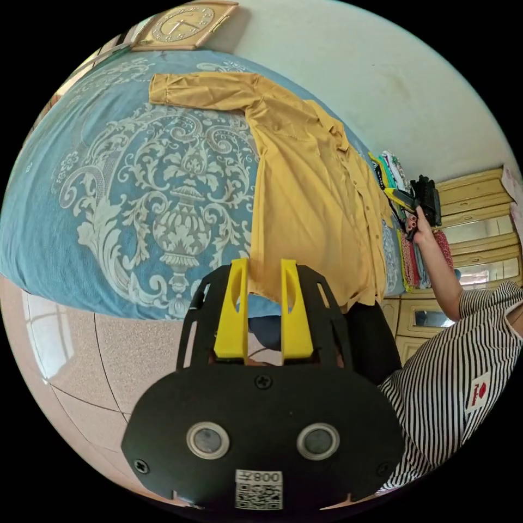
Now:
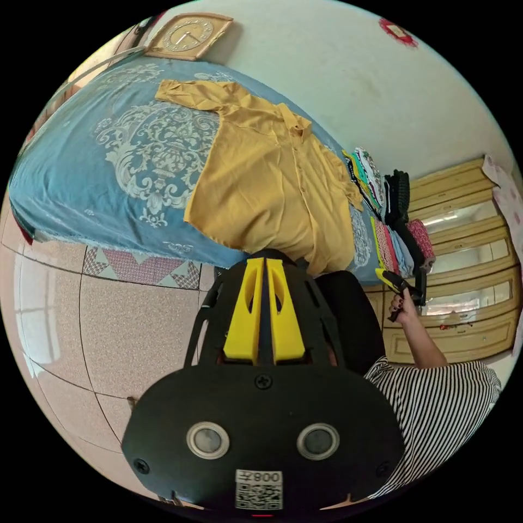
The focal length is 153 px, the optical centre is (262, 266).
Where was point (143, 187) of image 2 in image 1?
[153, 292]
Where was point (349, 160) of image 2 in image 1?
[376, 165]
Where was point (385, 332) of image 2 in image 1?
[399, 340]
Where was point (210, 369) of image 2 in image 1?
on the gripper
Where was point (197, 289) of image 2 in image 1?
hidden
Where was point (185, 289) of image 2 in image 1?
hidden
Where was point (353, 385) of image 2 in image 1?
on the gripper
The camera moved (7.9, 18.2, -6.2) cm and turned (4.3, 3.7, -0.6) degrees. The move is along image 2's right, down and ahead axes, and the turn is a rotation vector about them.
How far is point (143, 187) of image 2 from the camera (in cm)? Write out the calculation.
Same point in image 1: (153, 292)
Lens distortion: too large to triangulate
Estimated depth ≈ 20.2 cm
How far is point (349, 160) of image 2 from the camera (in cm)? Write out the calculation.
Same point in image 1: (376, 165)
Lens distortion: too large to triangulate
Estimated depth ≈ 87.0 cm
